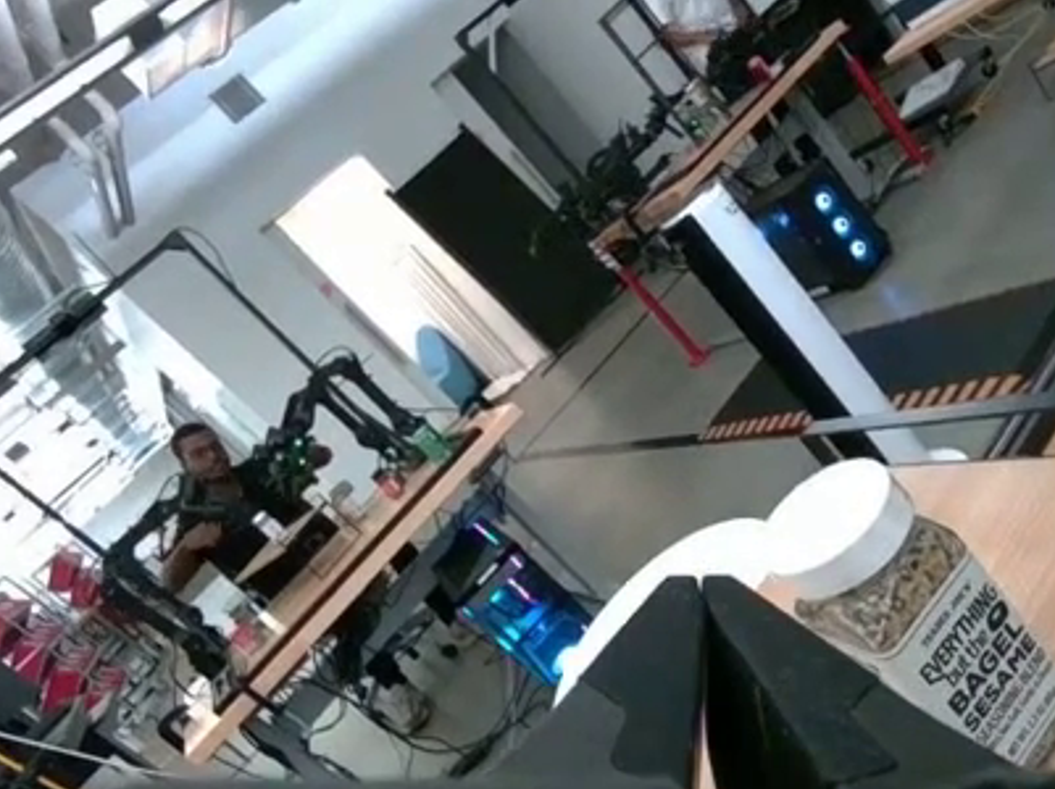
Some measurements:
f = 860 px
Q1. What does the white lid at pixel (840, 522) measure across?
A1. 4.0 centimetres

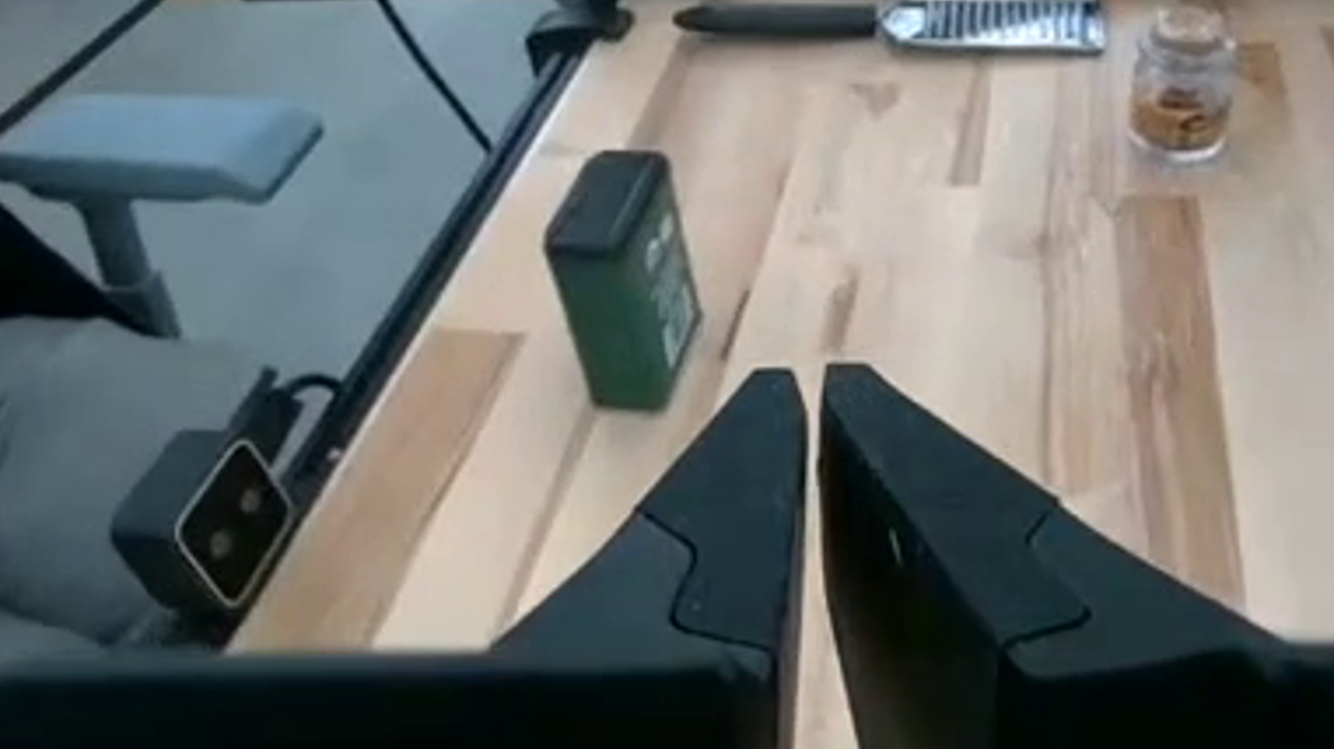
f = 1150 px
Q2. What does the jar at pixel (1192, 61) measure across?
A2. 4.1 centimetres

